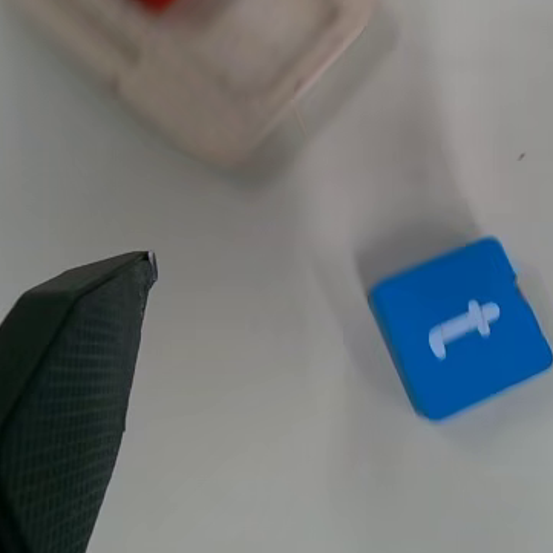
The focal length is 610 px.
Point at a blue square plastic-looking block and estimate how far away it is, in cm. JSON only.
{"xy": [460, 328], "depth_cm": 13.0}
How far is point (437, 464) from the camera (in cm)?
13.6
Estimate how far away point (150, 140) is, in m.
0.142
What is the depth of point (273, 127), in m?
0.147
